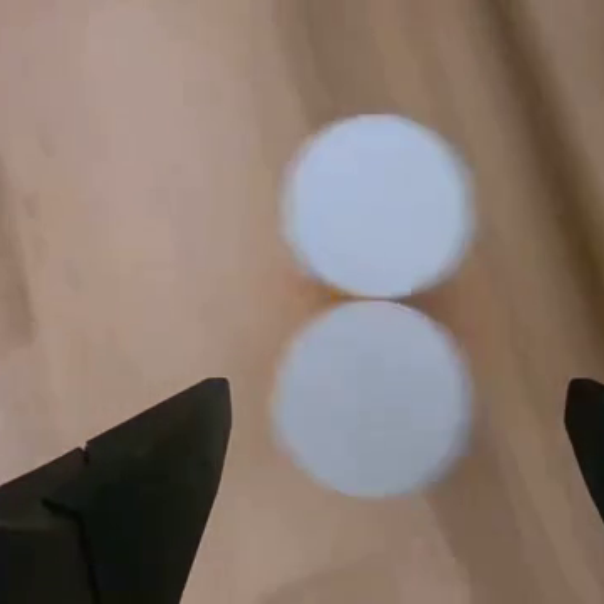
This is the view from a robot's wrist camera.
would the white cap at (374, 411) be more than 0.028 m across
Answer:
yes
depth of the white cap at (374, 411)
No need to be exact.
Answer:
12 cm from the camera.
